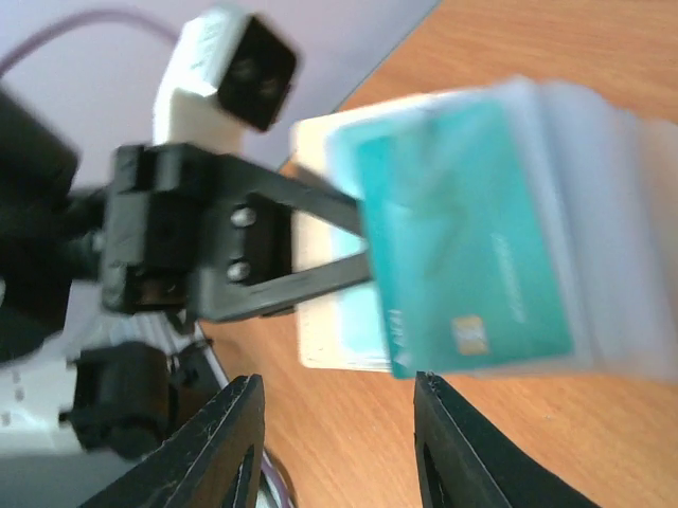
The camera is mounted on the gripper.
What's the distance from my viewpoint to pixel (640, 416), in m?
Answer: Approximately 0.274 meters.
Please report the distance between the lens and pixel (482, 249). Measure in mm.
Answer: Approximately 124 millimeters.
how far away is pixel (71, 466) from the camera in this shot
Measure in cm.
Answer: Approximately 50.8 centimeters.
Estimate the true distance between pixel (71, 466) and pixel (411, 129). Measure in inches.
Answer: Approximately 23.4 inches.
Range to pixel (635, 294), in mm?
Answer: Approximately 113 millimeters.
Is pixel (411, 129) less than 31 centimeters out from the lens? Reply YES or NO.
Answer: YES.
